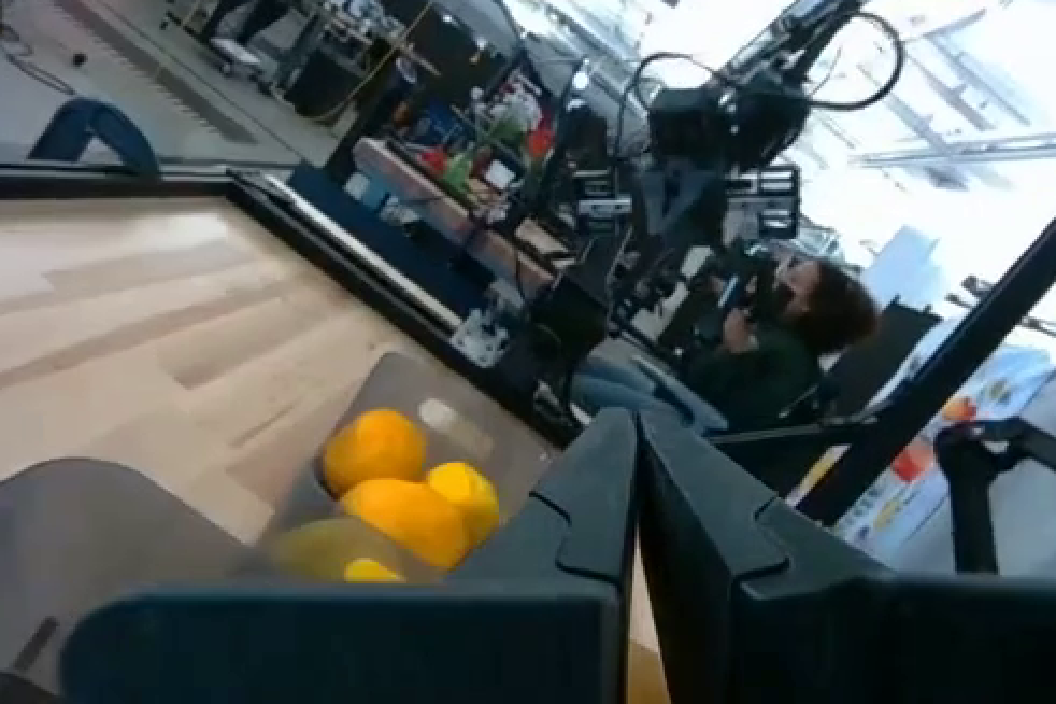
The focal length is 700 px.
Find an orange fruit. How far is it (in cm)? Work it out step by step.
Pixel: (373, 448)
Opposite edges: (324, 460), (425, 437)
Apparent span = √((425 − 324)² + (460 − 437)²) = 104 px
Physical span ≈ 6.3 cm
Depth = focal length × physical span ÷ apparent span = 700 × 6.3 ÷ 104 = 42.4 cm
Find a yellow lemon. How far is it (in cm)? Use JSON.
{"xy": [469, 489], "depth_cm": 45.0}
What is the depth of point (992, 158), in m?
4.416
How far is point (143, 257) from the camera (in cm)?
51.7
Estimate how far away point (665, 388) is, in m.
2.261
